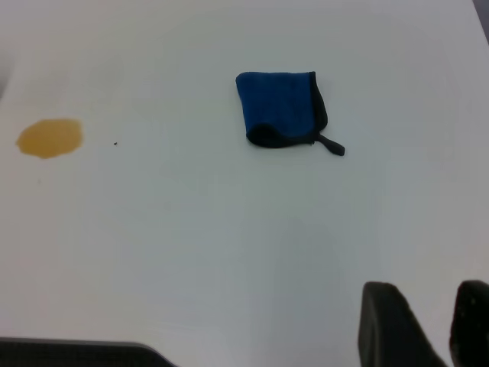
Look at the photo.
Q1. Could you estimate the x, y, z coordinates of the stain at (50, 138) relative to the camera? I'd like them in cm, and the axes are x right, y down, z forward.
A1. (-24.3, -6.3, 59.8)

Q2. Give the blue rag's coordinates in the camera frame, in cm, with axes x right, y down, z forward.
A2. (5.7, -9.9, 60.2)

